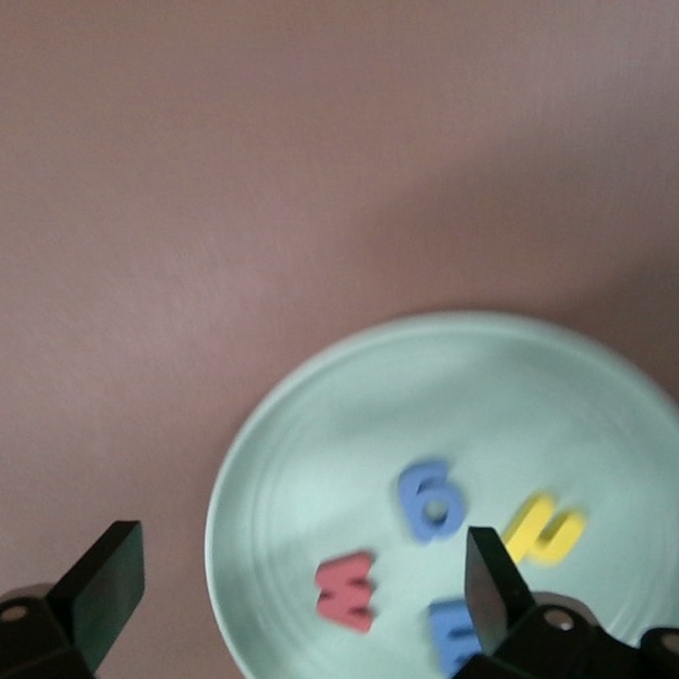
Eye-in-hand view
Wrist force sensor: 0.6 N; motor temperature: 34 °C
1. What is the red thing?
It is a chunky toy letter that looks like an M or a W.
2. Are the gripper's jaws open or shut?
The gripper's jaws are open.
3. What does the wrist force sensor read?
0.6 N
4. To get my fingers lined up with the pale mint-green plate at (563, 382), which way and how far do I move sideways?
Approximately 9.7 centimeters right.
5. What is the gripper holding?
Nothing; its jaws look empty.
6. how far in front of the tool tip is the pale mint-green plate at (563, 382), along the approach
The pale mint-green plate at (563, 382) is 5.4 centimeters ahead.
